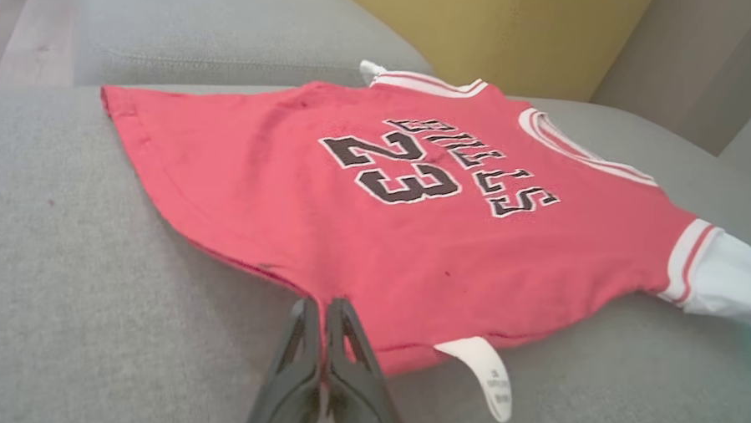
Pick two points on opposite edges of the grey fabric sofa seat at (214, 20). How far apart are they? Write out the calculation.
Real span ≈ 51.6 cm
Opposite edges: (78, 20), (378, 20)
Apparent span = 378 - 78 = 300 px
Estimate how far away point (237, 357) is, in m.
0.183
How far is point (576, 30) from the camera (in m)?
0.642
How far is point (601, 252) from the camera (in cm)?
25.9
